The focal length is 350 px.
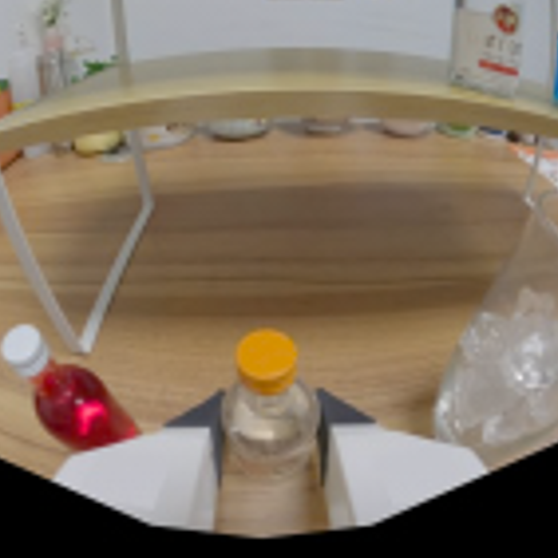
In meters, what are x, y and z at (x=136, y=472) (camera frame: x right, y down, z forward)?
(-0.036, 0.054, 0.076)

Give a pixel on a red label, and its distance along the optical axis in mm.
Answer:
(492, 25), 96 mm

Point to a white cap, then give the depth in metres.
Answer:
(25, 350), 0.094 metres

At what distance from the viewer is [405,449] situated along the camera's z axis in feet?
0.285

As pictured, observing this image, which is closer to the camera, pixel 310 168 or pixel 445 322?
pixel 445 322

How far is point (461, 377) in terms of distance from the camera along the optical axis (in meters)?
0.128

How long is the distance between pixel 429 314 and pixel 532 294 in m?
0.154

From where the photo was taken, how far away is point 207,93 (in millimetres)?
105

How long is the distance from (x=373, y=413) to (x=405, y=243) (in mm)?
172

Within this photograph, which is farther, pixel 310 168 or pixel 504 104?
pixel 310 168

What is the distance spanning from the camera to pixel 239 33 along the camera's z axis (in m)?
1.477

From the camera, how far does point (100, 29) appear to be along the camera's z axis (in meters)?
1.317

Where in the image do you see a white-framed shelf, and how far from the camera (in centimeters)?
(294, 89), 10.6 centimeters

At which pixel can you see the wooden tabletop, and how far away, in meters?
(314, 247), 0.300 meters

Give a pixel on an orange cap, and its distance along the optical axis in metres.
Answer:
[267,358], 0.101 metres

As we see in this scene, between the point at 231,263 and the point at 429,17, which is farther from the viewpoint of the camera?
the point at 429,17

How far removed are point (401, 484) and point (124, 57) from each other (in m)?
0.342

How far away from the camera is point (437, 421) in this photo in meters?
0.150

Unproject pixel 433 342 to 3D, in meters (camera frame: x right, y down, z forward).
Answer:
(0.105, 0.046, 0.219)

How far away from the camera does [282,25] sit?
4.794 feet

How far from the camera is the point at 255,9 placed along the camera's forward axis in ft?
4.565

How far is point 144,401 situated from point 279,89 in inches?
7.13
